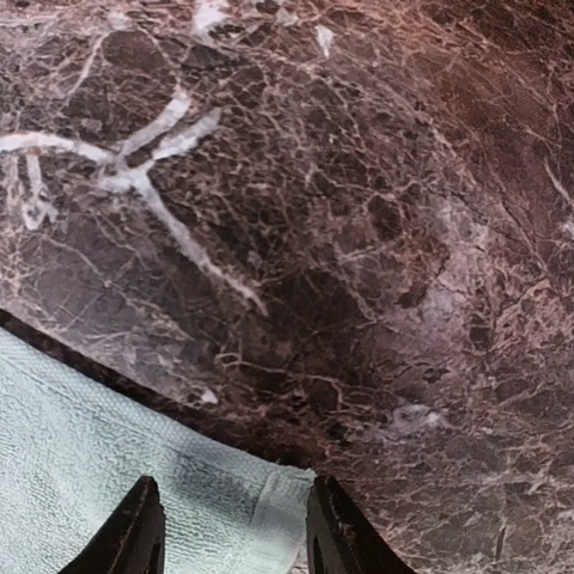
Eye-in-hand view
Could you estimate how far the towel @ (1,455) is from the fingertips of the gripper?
Approximately 3.0 in.
